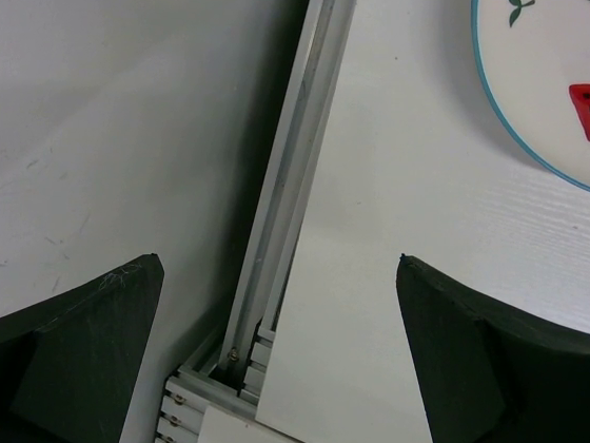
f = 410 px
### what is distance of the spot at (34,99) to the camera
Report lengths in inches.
6.8

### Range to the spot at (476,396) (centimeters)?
8.5

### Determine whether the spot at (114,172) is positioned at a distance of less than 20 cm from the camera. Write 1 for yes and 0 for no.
0

